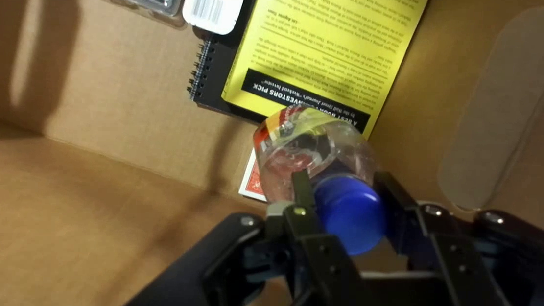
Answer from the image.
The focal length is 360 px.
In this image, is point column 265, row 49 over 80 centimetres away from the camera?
nope
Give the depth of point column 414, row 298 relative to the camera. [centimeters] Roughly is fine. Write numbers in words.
nine centimetres
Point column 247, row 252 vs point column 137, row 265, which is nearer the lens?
point column 247, row 252
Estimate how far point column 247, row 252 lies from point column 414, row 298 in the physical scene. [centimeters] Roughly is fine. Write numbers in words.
five centimetres
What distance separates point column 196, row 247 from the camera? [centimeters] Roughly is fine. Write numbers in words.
eleven centimetres
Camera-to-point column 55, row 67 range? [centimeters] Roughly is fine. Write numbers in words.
thirty-three centimetres
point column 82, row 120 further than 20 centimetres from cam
yep
